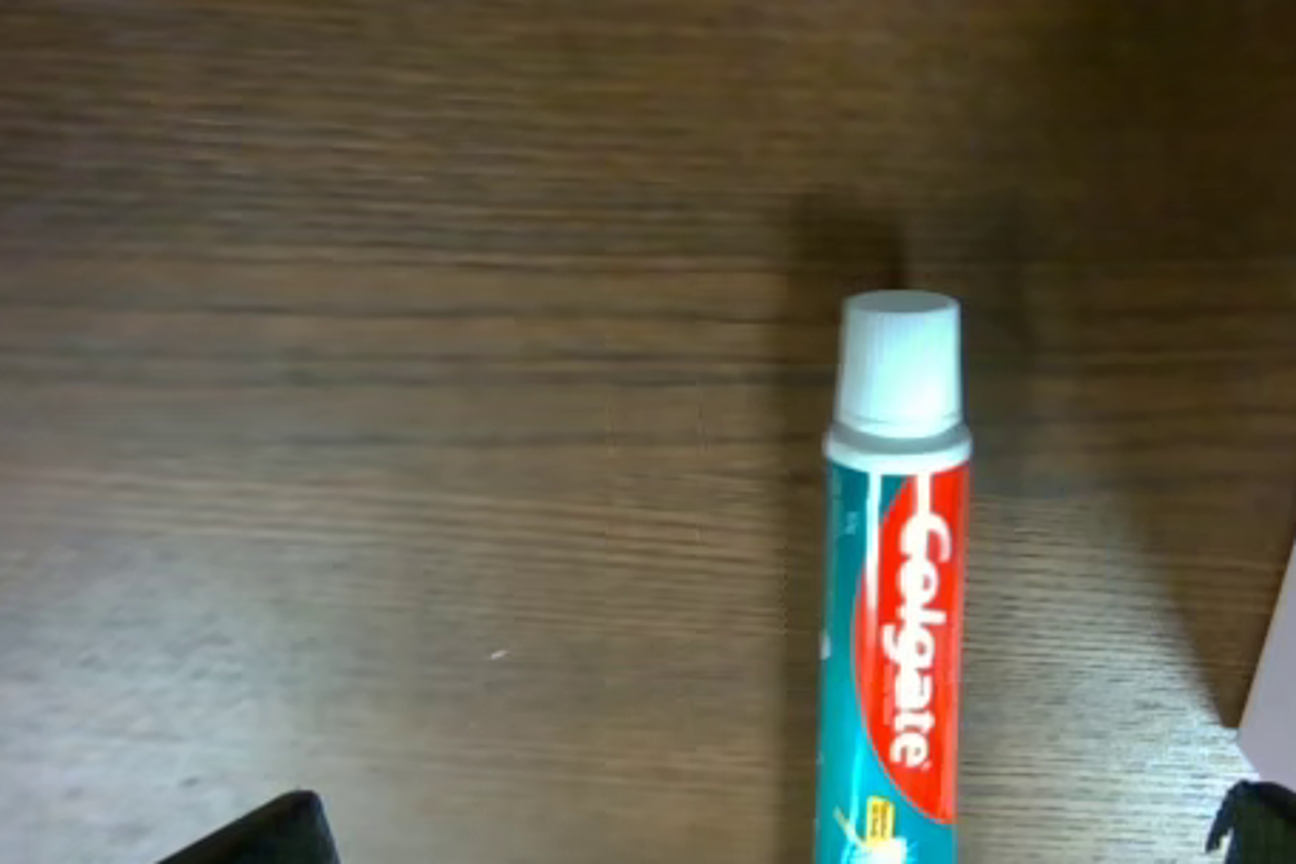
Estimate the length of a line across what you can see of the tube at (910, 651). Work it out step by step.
Physical size: about 2.2 cm
Endpoints: (823, 647), (959, 654)
Size in the image = sqrt((959 - 823)^2 + (654 - 647)^2) = 136 px
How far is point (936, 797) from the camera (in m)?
0.16
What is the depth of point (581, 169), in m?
0.14
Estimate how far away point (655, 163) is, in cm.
13.7
